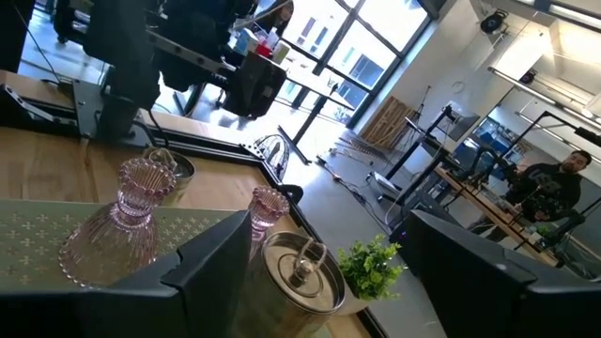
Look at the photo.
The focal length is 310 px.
The scene depth at the surface at <418, 304> is 2.52 m.
The estimated depth of the surface at <368, 311> from the camera is 0.60 m.
The distance from the camera to the surface at <386, 70> comes out to 5.54 m.
Comparing how far the surface at <364, 99> and the surface at <39, 171> are from the camera, the farther is the surface at <364, 99>.
The distance separating the surface at <39, 171> and the surface at <364, 99> is roughly 5.71 m.
The z-distance from the camera to the surface at <552, 117> is 4.19 m.
Relative to the camera, the surface at <92, 217> sits at a depth of 0.24 m.
